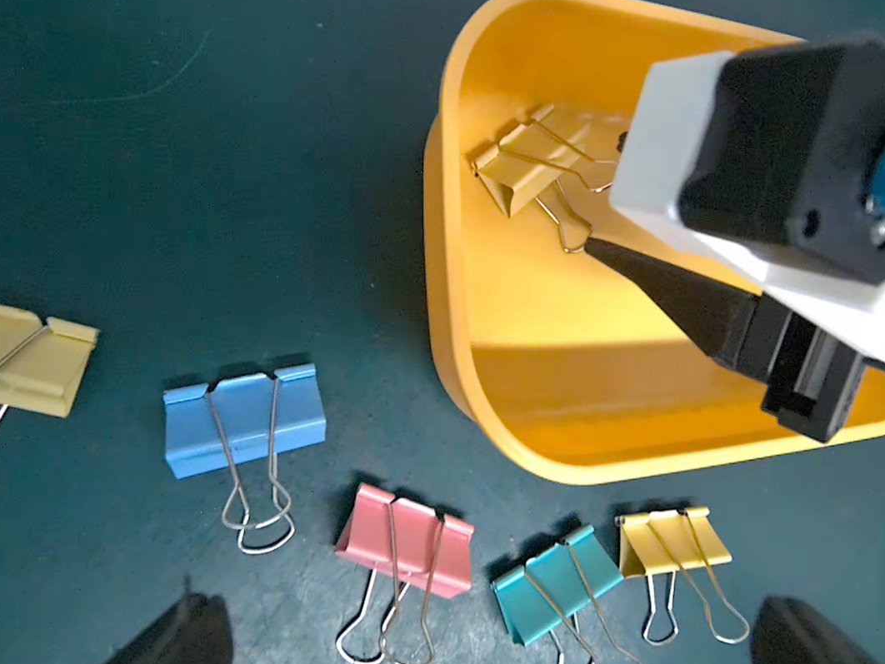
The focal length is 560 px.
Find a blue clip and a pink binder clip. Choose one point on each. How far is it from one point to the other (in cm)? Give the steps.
Blue clip: at (242, 396), depth ≈ 20.1 cm
Pink binder clip: at (409, 542), depth ≈ 21.5 cm
Gap in the image plane ≈ 7.9 cm
Depth gap = 21.5 - 20.1 = 1.4 cm
Distance = sqrt(gap in the image plane^2 + depth gap^2) = sqrt(7.9^2 + 1.4^2) = 8.0 cm
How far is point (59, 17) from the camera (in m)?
0.192
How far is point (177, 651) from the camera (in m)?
0.082
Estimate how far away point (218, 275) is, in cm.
20.6
